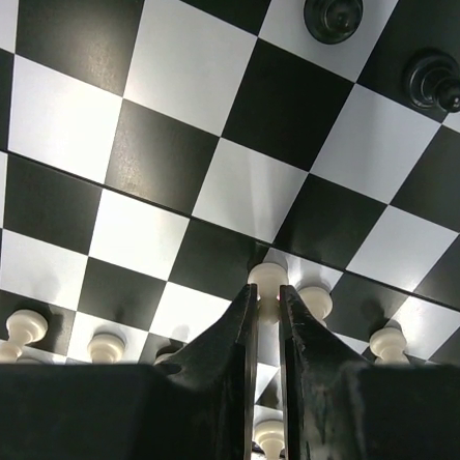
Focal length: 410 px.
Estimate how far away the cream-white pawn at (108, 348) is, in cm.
17.7
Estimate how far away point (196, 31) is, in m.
0.11
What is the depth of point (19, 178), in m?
0.14
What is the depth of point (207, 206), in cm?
14.4
